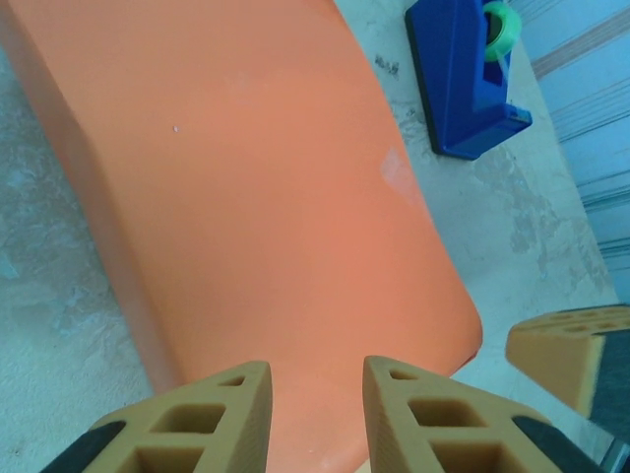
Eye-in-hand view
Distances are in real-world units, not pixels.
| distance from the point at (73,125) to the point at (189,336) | 0.084 m |
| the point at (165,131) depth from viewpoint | 0.144 m |
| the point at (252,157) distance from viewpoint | 0.160 m |
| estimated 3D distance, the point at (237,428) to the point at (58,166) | 0.167 m |
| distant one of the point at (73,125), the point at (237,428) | the point at (73,125) |
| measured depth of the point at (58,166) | 0.176 m |
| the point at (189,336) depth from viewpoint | 0.130 m |
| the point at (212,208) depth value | 0.145 m |
